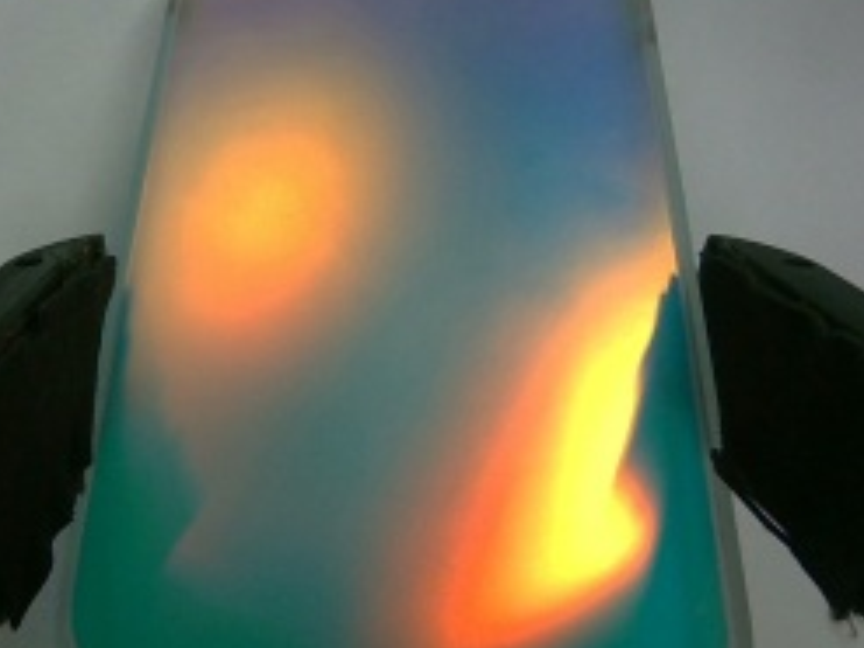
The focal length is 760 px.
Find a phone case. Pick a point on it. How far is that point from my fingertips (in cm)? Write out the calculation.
Where the fingertips would meet: at (393, 307), depth ≈ 11.4 cm
Phone case: at (411, 271), depth ≈ 8.6 cm
Forward = object depth − fingertip depth = 8.6 − 11.4 = -2.8 cm
Right of the fingertips ≈ 0.0 cm
Down from the fingertips ≈ -0.6 cm
Straight-line distance = √(forward² + right² + down²) = √((-2.8)² + 0.0² + (-0.6)²) = 2.9 cm
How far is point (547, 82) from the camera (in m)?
0.10
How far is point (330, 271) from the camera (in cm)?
8.6
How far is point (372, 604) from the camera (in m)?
0.07
